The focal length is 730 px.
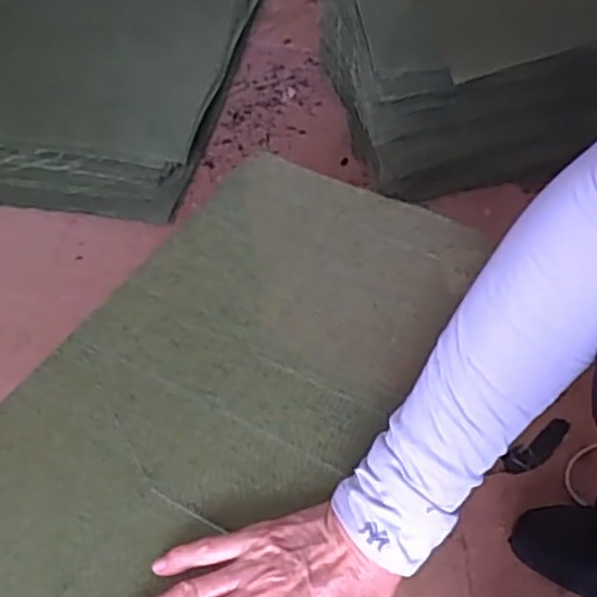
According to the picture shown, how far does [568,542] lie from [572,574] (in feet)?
0.10

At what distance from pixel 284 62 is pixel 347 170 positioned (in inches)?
10.91

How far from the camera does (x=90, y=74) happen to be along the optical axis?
4.251 ft

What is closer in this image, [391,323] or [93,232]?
[391,323]

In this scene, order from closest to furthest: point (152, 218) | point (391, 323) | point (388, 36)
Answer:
point (391, 323) → point (388, 36) → point (152, 218)

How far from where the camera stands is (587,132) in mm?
1033

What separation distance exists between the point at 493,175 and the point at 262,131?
0.35 metres

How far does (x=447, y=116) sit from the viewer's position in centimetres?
96.5

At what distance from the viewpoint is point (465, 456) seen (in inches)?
15.11

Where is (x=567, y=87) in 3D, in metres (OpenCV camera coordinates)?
(0.346, -0.267, 0.965)

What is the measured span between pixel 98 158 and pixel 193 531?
70.2 centimetres

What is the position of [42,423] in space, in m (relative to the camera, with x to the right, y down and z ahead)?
(-0.174, 0.086, 0.501)

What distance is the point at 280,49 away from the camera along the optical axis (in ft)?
4.23

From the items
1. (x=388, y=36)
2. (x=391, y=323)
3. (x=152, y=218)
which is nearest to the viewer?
(x=391, y=323)

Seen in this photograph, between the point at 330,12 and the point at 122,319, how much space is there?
27.04 inches

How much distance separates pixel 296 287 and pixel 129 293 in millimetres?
130

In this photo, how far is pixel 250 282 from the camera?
0.59m

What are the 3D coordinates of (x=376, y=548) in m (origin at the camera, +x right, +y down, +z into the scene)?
(0.043, 0.139, 0.393)

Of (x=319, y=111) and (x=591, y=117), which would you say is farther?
(x=319, y=111)

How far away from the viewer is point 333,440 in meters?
0.48

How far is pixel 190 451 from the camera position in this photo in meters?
0.49

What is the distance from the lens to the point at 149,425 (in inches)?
19.68
